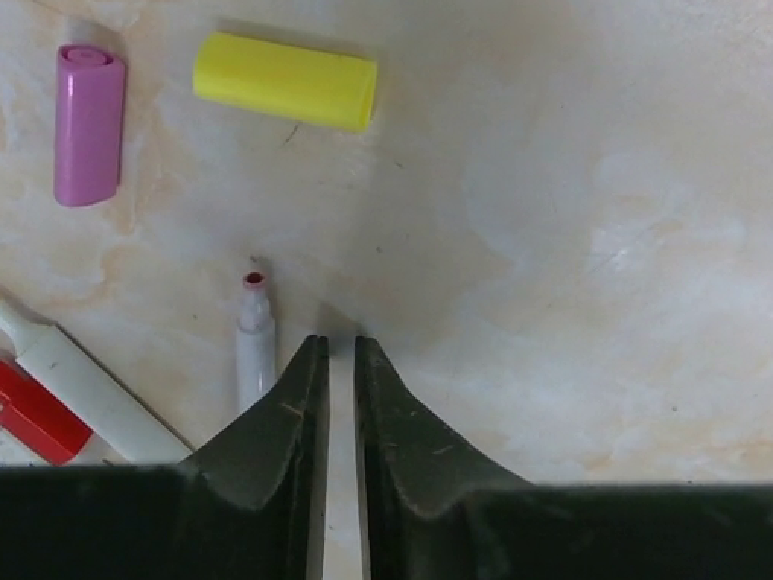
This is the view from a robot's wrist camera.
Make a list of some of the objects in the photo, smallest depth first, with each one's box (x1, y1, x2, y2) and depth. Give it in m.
yellow marker cap: [193, 33, 377, 132]; 0.110 m
purple marker cap: [55, 44, 126, 207]; 0.120 m
white marker: [236, 272, 277, 414]; 0.154 m

